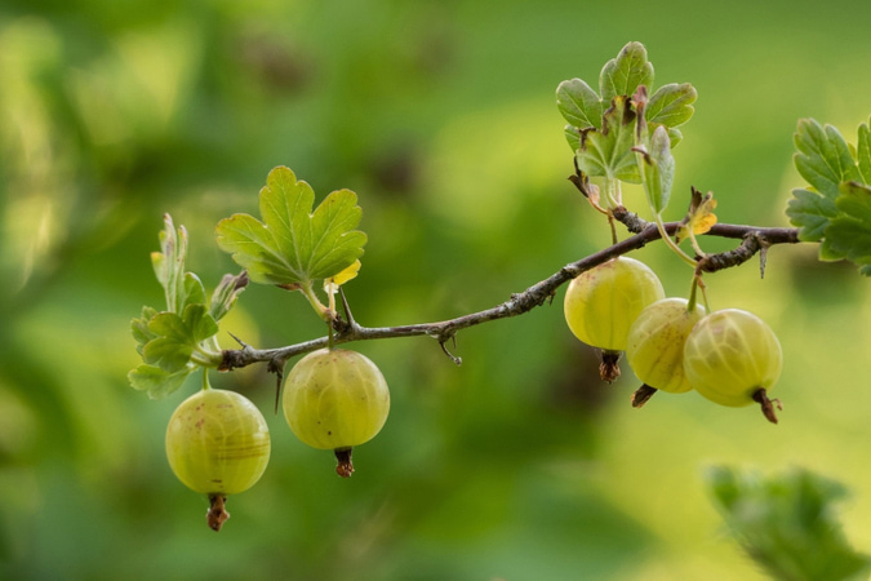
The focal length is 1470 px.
Q: how wide would u say the ripening gooseberry at (x=217, y=447) is
(in cm)
A: 1.7cm.
Q: What is the real-world size of the brown branch at (x=525, y=296) at its longest? (in cm)
A: 9.3cm.
Q: From this photo, how wide is the cluster of gooseberry at (x=240, y=429)? (in cm)
A: 3.8cm.
Q: Width of the serrated leaf at (x=294, y=233) greater than 4cm?
A: No.
